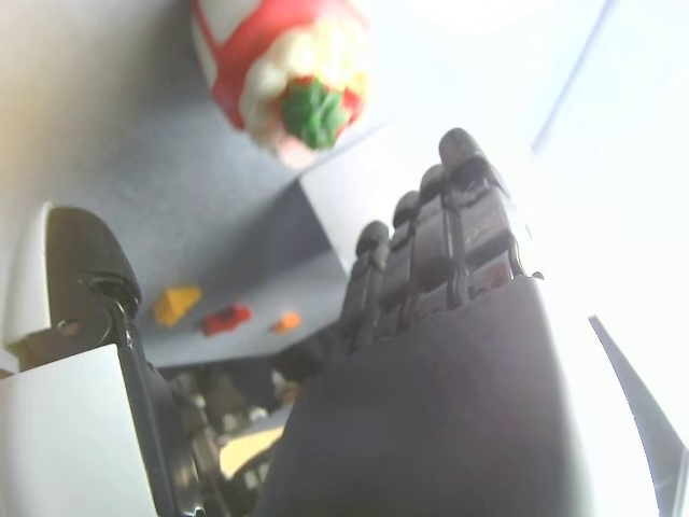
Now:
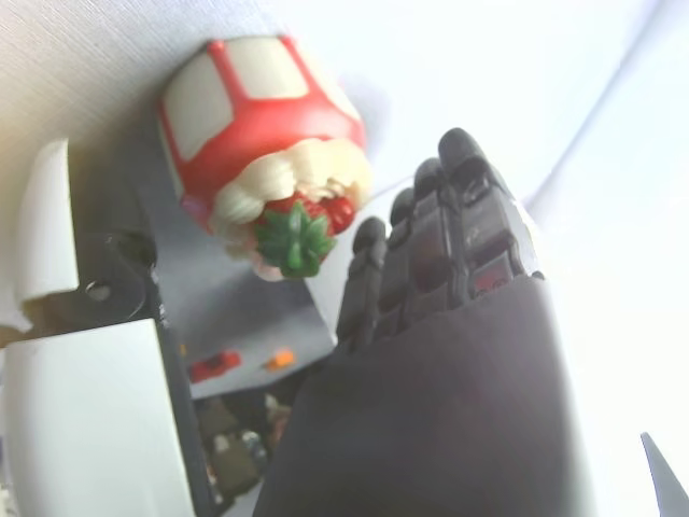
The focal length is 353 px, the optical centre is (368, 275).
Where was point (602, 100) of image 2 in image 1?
[594, 40]
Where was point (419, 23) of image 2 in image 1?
out of view
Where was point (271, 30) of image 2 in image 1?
out of view
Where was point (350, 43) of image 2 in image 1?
out of view
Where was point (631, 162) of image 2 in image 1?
[623, 102]
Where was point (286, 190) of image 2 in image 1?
[307, 63]
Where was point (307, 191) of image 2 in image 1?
[324, 69]
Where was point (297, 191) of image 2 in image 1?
[316, 68]
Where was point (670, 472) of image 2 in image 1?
[664, 415]
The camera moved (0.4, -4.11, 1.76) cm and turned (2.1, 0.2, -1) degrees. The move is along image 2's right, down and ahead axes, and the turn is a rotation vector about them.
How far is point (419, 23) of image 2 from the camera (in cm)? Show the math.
Same point in image 1: out of view, so can't triangulate
Estimated depth ≈ 13.5 cm
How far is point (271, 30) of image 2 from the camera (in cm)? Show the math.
Same point in image 1: out of view, so can't triangulate
Estimated depth ≈ 11.2 cm
